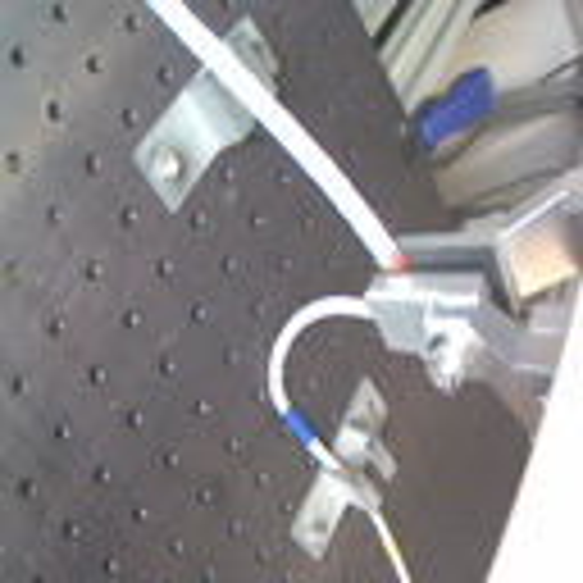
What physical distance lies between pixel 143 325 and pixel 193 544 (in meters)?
0.092

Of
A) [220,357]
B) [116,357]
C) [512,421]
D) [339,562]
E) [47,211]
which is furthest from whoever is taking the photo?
[512,421]

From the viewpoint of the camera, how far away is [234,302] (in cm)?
25.4

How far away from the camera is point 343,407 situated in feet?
1.003

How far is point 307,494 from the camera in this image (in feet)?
0.952

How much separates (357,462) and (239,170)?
15.8cm

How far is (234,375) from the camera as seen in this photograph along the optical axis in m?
0.256

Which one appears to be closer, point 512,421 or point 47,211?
point 47,211

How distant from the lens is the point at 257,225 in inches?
10.35

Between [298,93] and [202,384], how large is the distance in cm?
13.7

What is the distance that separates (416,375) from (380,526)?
0.288ft

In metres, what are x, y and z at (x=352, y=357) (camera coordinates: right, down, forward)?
(0.041, 0.030, 0.310)

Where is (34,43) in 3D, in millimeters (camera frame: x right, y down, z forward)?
(-112, -83, 185)

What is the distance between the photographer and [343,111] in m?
0.300

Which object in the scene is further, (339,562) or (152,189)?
(339,562)

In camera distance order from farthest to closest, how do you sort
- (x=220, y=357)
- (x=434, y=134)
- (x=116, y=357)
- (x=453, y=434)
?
(x=453, y=434), (x=434, y=134), (x=220, y=357), (x=116, y=357)

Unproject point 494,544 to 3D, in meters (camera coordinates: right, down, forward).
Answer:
(0.214, 0.194, 0.451)

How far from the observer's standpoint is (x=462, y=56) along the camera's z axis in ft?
2.478

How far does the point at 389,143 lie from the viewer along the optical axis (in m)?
0.327

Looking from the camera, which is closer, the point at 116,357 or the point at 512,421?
the point at 116,357

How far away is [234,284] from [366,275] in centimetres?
10.1

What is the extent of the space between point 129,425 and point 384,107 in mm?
228

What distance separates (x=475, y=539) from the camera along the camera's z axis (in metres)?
0.425
